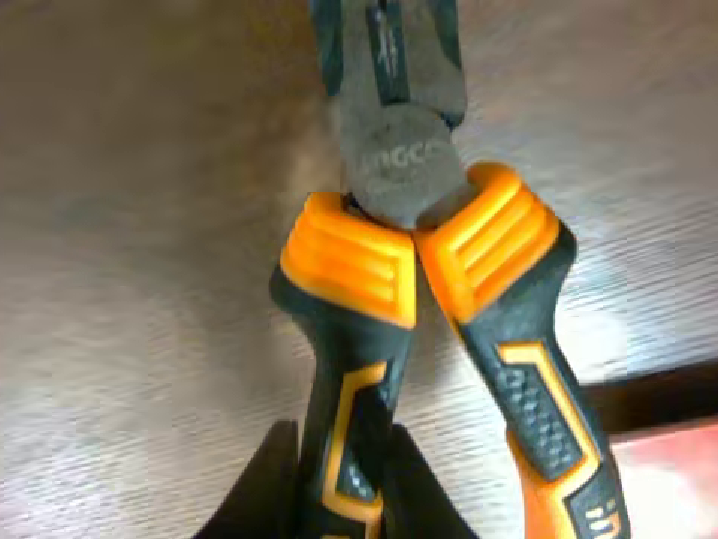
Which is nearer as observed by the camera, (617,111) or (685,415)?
(617,111)

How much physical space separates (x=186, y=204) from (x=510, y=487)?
0.125 m

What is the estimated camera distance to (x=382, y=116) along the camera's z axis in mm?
68

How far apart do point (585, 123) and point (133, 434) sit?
13.5 cm

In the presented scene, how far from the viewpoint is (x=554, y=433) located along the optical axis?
0.077 metres

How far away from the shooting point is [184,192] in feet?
0.330

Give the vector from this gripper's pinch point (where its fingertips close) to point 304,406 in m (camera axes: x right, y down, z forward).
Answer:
(-0.010, 0.002, 0.035)

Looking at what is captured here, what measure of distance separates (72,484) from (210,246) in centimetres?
8.9

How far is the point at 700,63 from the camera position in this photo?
0.098 meters

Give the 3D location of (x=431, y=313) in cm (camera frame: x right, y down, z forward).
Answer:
(1.8, 1.1, 12.0)

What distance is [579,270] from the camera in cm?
11.7

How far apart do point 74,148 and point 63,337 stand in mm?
47

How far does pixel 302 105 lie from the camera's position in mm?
95

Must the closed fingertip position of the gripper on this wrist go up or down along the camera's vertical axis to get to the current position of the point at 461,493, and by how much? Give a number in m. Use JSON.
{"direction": "down", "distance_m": 0.034}

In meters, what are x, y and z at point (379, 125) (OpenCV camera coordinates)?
(0.003, -0.020, 0.068)

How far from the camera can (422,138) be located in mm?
69

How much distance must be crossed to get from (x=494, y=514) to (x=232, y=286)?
112 mm

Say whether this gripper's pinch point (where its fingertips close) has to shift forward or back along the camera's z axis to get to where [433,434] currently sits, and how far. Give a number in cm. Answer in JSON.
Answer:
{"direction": "forward", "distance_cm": 4.3}

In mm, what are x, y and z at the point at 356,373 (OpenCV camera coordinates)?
(0, 15, 69)

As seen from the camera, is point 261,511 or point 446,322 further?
point 446,322

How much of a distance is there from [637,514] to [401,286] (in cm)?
12.7

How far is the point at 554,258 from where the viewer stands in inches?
2.77

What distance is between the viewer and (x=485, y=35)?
0.302 ft

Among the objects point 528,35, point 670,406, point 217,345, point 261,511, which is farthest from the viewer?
point 670,406

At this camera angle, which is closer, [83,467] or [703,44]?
[703,44]

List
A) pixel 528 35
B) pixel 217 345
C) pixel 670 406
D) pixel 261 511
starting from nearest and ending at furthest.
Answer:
1. pixel 261 511
2. pixel 528 35
3. pixel 217 345
4. pixel 670 406

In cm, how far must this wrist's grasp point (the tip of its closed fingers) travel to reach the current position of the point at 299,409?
3.7
